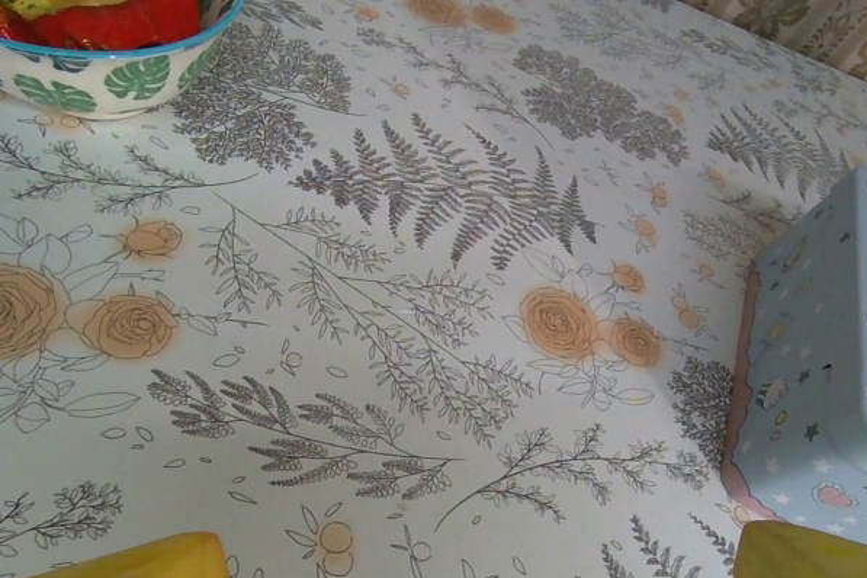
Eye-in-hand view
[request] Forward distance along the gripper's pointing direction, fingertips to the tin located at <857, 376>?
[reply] 10.9 centimeters
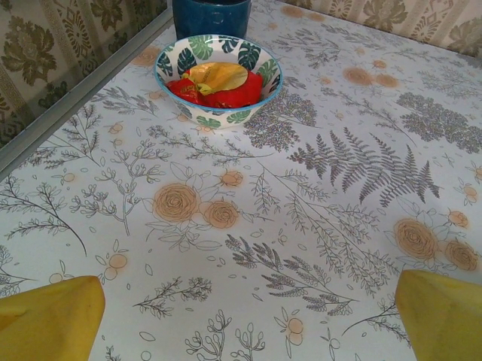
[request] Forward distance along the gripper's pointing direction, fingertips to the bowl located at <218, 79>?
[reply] 23.6 centimeters
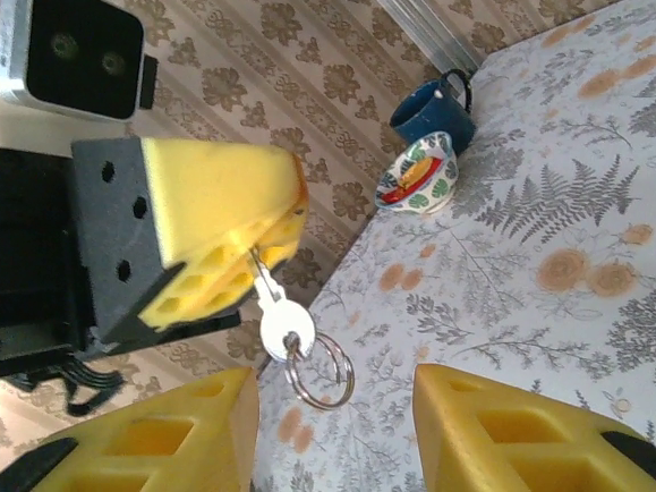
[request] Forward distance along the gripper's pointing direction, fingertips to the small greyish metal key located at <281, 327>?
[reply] 2.5 centimeters
